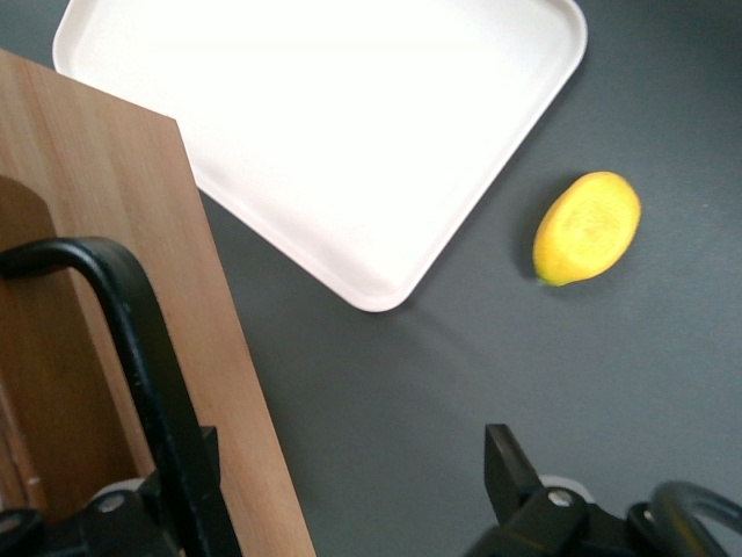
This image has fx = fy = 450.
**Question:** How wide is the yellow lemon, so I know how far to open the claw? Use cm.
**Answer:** about 5.5 cm

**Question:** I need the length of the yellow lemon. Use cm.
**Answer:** about 8.3 cm

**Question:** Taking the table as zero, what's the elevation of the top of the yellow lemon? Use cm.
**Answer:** about 4.4 cm

